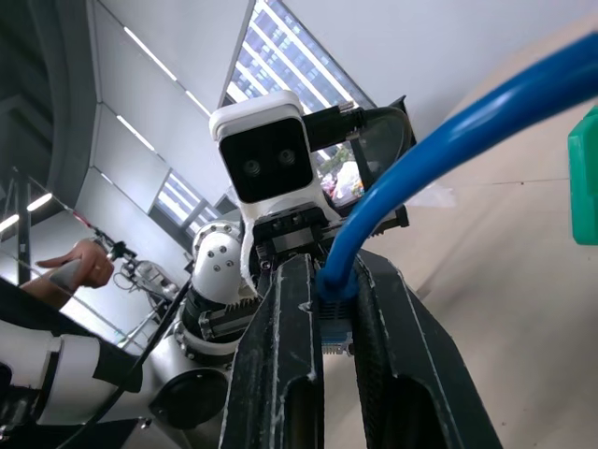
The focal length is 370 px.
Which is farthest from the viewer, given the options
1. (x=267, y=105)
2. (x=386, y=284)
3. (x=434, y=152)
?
(x=267, y=105)

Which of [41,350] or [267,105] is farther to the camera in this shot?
[41,350]

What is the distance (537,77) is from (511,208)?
12.87 inches

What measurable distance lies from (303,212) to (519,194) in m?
0.250

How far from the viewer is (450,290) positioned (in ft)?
0.986

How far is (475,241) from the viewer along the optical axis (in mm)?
327

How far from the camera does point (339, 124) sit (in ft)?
0.668

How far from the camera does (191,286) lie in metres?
0.306

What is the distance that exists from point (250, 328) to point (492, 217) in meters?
0.325

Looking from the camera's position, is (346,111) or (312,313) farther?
(346,111)

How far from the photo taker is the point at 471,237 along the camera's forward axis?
0.337 meters

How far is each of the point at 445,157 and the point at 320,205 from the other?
0.145 m

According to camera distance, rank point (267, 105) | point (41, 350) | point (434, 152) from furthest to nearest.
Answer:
point (41, 350) > point (267, 105) > point (434, 152)

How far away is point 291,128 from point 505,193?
0.263 metres

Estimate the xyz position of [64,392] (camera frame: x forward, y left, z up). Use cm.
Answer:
(26.2, 16.5, -11.9)

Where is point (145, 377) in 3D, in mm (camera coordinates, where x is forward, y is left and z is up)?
(308, 125, -127)

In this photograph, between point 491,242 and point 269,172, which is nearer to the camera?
point 269,172

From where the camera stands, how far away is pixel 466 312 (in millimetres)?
264

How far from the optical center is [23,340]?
0.261 metres

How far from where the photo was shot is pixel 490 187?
381 mm

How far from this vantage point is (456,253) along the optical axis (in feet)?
1.100

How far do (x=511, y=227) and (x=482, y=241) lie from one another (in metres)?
0.026

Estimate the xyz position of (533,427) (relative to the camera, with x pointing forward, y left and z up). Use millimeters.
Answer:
(172, -112, -95)
